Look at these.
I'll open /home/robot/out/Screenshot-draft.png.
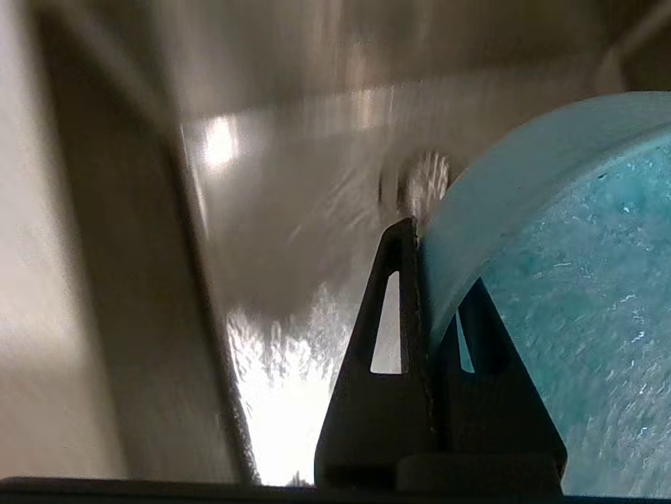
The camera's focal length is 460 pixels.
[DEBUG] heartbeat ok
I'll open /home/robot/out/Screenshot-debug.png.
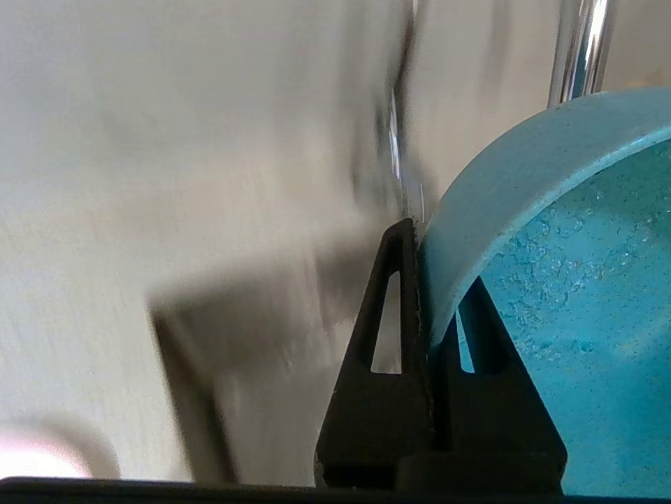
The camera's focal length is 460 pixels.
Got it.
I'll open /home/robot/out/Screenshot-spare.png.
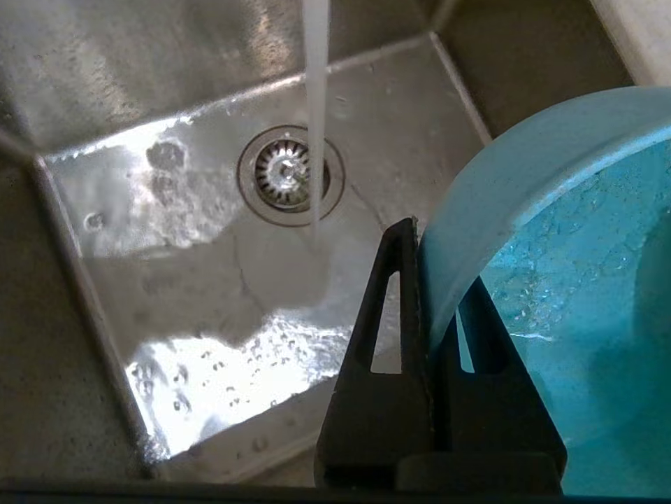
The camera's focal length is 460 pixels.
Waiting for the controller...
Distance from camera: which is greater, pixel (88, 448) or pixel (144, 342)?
pixel (144, 342)
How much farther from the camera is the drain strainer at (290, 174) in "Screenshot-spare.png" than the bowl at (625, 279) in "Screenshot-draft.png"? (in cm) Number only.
36.6
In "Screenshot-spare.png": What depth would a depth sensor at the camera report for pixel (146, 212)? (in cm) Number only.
49.6
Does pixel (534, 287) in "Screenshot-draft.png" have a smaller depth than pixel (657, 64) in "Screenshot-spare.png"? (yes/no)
yes
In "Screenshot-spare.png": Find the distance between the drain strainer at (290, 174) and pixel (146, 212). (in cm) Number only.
15.6
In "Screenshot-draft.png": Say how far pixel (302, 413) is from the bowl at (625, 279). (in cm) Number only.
33.3
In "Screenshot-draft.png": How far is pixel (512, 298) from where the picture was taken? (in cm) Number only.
15.1
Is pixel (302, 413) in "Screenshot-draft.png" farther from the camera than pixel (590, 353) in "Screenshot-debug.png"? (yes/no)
yes
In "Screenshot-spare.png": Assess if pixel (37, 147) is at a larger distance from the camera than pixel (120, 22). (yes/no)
yes
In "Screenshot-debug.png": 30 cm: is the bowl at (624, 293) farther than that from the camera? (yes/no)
no
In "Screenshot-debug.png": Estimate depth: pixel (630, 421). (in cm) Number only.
14.7
